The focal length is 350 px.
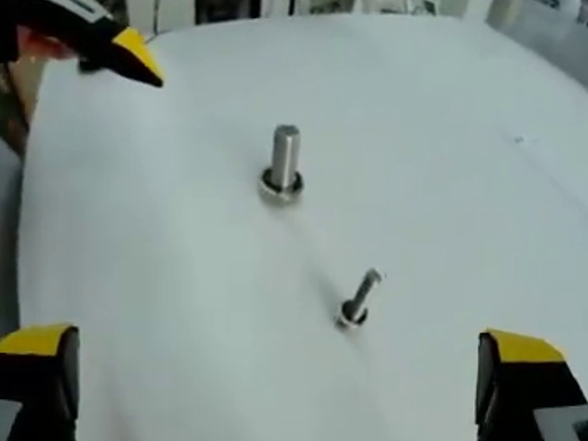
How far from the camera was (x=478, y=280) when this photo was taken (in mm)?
260

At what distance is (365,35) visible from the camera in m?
0.592

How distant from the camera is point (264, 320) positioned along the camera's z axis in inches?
8.88

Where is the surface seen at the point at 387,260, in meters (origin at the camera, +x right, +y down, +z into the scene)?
(0.072, 0.032, 0.267)

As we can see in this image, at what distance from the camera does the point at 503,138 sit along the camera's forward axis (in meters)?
0.408

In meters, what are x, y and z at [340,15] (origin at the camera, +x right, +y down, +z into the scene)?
(0.109, -0.437, 0.667)

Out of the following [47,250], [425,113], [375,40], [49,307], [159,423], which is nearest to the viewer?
[159,423]

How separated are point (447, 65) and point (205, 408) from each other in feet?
2.043

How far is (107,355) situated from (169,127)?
24.3 centimetres

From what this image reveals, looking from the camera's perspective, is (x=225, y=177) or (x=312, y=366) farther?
(x=225, y=177)

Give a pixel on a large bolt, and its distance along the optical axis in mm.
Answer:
(285,163), 263 mm

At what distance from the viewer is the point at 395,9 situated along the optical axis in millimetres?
1808

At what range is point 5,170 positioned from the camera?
0.860 feet

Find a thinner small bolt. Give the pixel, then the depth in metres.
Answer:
(357, 298), 0.206 metres

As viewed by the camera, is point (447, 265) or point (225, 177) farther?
point (225, 177)

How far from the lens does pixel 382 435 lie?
18.0 centimetres

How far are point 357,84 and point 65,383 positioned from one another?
0.466 metres

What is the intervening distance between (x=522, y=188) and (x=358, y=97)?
23.3 cm

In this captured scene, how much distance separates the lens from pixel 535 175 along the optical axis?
36.4 cm
